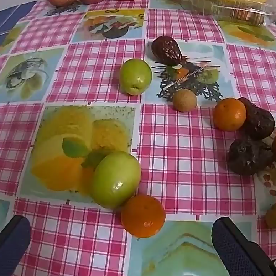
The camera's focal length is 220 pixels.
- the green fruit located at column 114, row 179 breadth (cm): 3.9
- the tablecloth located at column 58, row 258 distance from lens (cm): 17.9
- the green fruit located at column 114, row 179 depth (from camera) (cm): 17.4
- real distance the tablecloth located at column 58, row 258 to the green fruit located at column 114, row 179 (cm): 9.2
